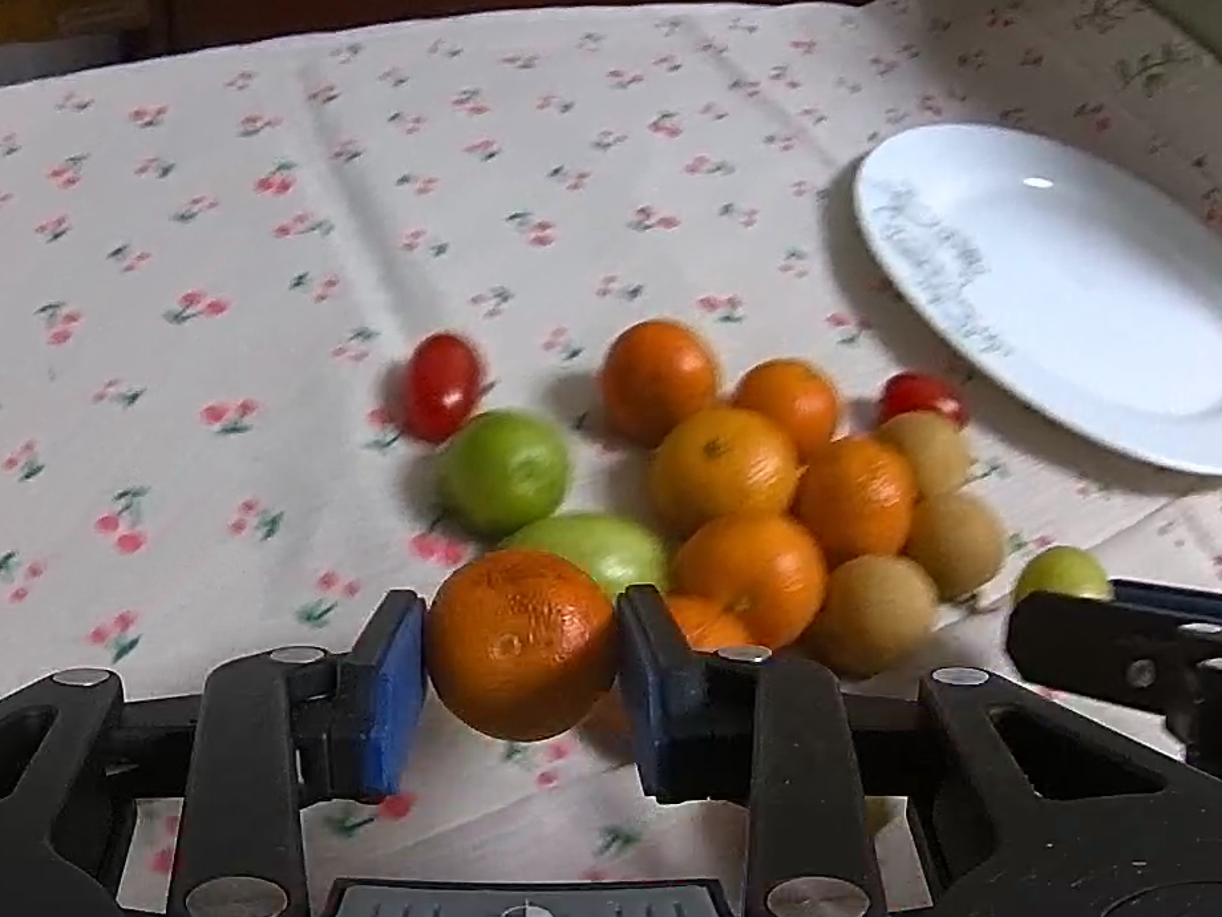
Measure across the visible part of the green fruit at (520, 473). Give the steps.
Physical span: about 2.9 cm
Edge pixels: (438, 473), (569, 473)
Apparent span = 569 - 438 = 131 px
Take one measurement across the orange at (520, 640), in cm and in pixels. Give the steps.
Physical span: about 2.8 cm
Edge pixels: (520, 550), (520, 740)
Apparent span = 740 - 550 = 190 px
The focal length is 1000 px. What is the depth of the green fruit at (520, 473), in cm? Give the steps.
Depth = focal length * physical span / apparent span = 1000 * 2.9 / 131 = 22.1 cm
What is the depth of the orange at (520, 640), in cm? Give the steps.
Depth = focal length * physical span / apparent span = 1000 * 2.8 / 190 = 14.7 cm
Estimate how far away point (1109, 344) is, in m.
0.32
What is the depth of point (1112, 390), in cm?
29.6
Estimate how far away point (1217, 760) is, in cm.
10.7
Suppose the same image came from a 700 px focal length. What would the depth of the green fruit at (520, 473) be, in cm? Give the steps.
Depth = focal length * physical span / apparent span = 700 * 2.9 / 131 = 15.5 cm
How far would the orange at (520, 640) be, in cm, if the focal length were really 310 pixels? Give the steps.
Depth = focal length * physical span / apparent span = 310 * 2.8 / 190 = 4.6 cm
